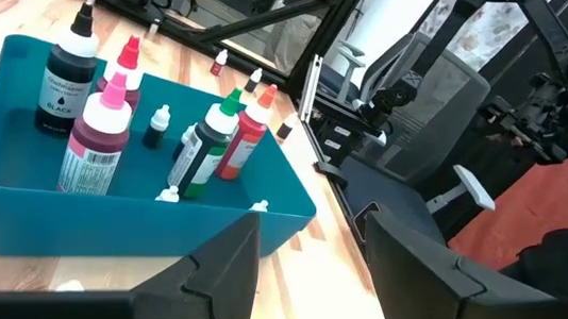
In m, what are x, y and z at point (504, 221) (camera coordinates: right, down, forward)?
(1.387, 0.392, 2.134)

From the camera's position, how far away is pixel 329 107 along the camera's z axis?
0.896 m

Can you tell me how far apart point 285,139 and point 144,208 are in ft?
1.349

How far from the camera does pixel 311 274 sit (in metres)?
0.366

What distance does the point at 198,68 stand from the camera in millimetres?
657

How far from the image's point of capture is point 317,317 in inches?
12.70

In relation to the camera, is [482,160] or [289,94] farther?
[482,160]

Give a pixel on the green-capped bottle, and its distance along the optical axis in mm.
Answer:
[207,144], 317 mm

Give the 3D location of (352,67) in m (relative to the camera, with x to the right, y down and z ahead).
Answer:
(0.696, -0.932, 3.522)

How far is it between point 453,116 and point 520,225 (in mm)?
794

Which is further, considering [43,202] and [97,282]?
[97,282]

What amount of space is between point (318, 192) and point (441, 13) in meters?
3.522

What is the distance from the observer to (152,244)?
26.1 centimetres

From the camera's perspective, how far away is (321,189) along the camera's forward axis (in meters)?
0.540

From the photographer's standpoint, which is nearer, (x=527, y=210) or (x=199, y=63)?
(x=199, y=63)

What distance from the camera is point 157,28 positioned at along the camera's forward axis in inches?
26.78

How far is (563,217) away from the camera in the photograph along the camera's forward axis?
1836 mm

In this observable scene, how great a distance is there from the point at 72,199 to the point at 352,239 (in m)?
0.362
